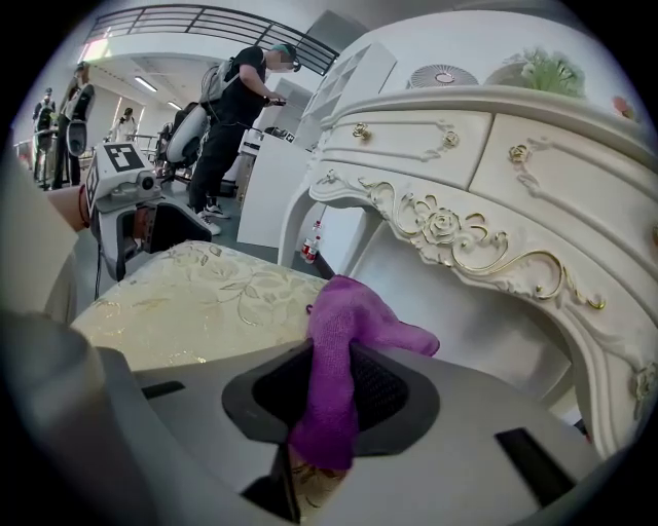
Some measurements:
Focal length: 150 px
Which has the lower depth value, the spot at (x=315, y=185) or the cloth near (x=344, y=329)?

cloth near (x=344, y=329)

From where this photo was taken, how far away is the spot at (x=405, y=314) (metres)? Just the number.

0.590

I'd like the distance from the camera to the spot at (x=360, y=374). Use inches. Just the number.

3.2

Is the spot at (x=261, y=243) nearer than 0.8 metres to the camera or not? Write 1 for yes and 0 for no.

0

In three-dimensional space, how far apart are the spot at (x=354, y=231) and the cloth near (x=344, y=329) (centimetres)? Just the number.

83.2

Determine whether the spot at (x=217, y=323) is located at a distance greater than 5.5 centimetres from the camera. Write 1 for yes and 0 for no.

1

